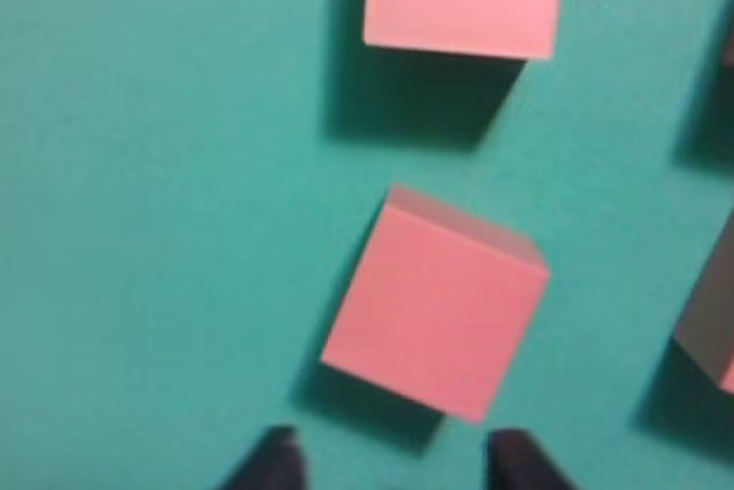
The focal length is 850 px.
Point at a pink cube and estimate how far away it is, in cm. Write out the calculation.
Location: (446, 291)
Endpoints: (357, 272), (520, 340)
Span in pixels = √((520 − 357)² + (340 − 272)²) = 177 px
True span ≈ 3.0 cm
Distance from the camera = focal length × true span / span in pixels = 850 × 3.0 / 177 = 14.4 cm
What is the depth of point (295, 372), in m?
0.177
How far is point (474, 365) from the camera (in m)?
0.143
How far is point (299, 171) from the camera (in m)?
0.168
